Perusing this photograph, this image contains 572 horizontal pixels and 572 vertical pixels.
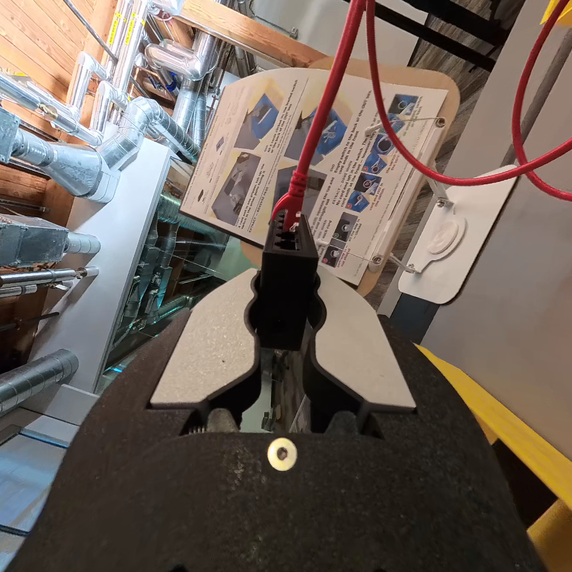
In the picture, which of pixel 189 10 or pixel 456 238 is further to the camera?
pixel 189 10

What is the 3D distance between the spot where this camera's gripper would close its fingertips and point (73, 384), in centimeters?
377.4

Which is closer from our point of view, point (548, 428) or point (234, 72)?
point (548, 428)

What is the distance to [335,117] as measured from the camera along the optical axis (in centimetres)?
36.4

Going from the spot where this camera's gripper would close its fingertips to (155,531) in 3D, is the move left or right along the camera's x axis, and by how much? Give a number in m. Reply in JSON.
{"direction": "left", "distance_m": 0.020}

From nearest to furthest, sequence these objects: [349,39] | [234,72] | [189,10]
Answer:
[349,39] → [189,10] → [234,72]

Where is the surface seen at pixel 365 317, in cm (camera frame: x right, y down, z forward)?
(3.0, 1.2, 9.2)

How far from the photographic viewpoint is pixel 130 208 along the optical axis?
8.350 ft

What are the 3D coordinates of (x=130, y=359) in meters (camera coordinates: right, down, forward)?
(-2.733, 1.297, 4.221)

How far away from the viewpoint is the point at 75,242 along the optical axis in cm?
226.9

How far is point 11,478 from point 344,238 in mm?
3555

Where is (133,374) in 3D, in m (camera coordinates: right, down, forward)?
(-0.044, 0.025, 0.069)

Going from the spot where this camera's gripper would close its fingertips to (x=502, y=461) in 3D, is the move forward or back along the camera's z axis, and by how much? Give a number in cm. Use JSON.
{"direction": "forward", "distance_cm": 7.2}

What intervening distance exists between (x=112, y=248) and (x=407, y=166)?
3.058m

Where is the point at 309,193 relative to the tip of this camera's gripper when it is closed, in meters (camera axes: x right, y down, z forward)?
(0.038, -0.136, 0.231)

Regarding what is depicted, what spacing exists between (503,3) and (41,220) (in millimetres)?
4259

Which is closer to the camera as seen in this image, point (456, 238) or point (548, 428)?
point (548, 428)

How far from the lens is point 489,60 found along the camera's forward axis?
4.694ft

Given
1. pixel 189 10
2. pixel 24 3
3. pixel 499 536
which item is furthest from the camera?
pixel 189 10

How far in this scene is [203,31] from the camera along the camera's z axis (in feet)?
8.351

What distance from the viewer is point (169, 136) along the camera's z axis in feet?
8.747

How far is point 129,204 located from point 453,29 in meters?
4.169

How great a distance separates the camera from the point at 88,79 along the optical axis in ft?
6.791

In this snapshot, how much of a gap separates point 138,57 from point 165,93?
1.622ft

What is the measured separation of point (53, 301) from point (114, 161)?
1.682 m

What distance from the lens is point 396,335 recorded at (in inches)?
3.34

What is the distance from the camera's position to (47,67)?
2.112 m
